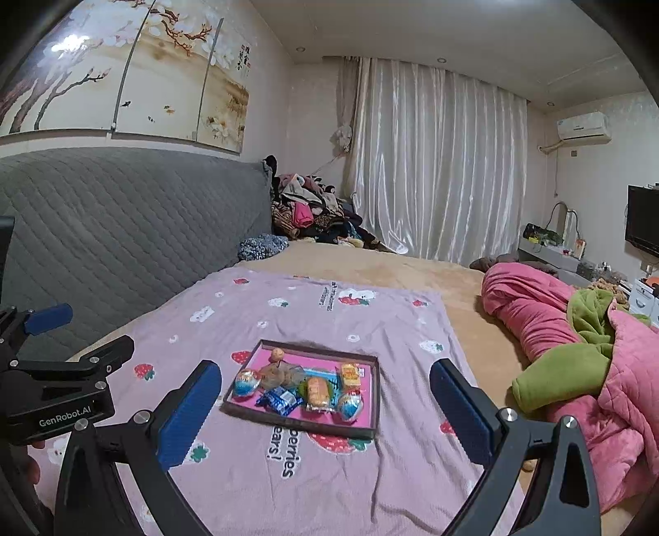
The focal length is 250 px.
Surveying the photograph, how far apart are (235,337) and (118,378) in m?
0.356

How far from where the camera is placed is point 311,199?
207.0cm

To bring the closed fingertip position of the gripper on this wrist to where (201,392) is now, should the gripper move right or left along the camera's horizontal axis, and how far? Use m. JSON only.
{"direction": "left", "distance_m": 0.053}

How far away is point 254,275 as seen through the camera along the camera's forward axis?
1.106 m

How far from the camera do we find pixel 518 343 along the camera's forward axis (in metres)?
0.719

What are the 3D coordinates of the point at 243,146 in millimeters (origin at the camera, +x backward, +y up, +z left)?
(-1717, 1136, 667)

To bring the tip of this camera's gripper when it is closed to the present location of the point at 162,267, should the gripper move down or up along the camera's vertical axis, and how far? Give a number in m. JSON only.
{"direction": "up", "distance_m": 0.119}

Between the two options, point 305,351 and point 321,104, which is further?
point 321,104

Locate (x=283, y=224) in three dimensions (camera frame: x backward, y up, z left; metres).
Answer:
(-1.872, 0.483, 0.331)

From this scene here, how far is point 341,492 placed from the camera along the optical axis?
0.298 m

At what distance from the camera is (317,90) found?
2316 millimetres

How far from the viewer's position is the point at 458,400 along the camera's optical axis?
0.081 m

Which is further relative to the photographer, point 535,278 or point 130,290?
point 535,278

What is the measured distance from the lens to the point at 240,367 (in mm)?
572

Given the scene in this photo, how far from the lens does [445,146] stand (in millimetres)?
2253

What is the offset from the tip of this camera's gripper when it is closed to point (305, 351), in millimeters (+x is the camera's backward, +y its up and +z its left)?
(-507, -127, 56)

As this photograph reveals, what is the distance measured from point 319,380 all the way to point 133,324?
643mm

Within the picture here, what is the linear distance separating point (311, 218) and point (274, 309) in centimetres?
125.7

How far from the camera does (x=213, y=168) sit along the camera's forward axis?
1194 mm

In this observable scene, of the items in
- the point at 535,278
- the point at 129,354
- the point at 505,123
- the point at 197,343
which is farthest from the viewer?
the point at 505,123

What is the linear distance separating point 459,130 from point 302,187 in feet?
6.298

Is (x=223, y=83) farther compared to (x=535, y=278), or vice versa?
(x=223, y=83)

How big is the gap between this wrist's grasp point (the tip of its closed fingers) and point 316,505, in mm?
320

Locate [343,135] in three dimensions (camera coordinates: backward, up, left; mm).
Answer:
(-2414, 1671, -178)

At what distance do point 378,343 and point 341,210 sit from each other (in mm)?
1838

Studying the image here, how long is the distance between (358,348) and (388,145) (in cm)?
243.5

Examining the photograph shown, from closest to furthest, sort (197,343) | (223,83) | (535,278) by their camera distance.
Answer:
1. (197,343)
2. (535,278)
3. (223,83)
